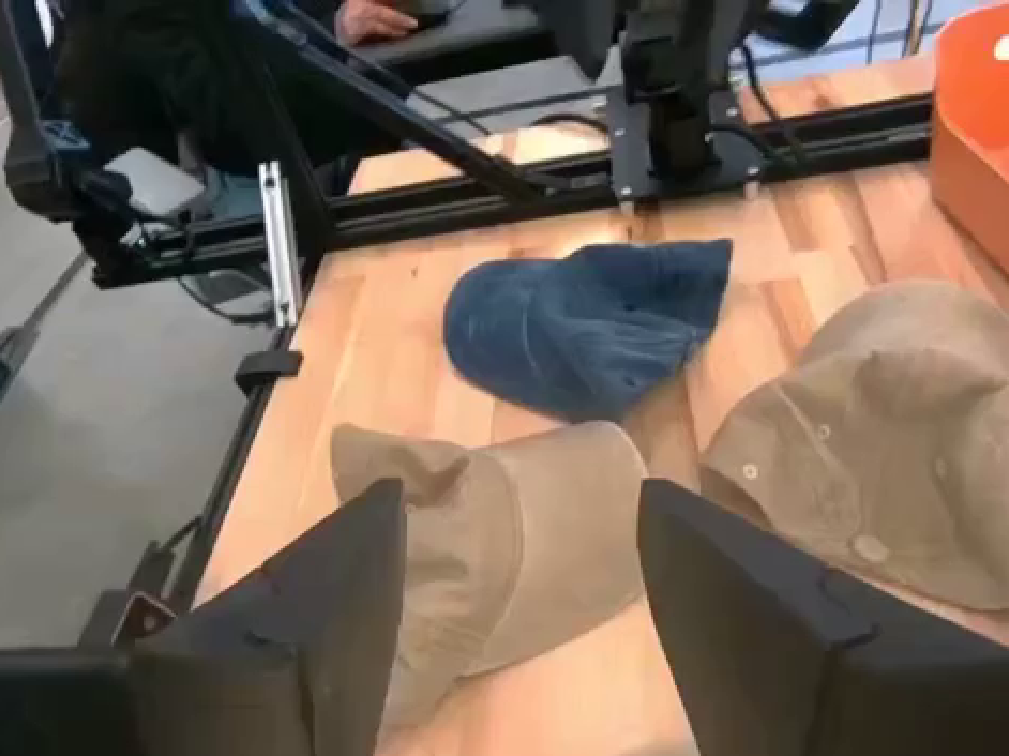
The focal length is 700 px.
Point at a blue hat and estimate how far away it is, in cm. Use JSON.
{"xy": [577, 328], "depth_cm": 46.6}
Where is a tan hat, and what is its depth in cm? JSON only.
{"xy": [894, 452], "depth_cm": 34.5}
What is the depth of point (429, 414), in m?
0.526
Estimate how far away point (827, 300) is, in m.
0.500
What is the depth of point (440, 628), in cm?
39.7
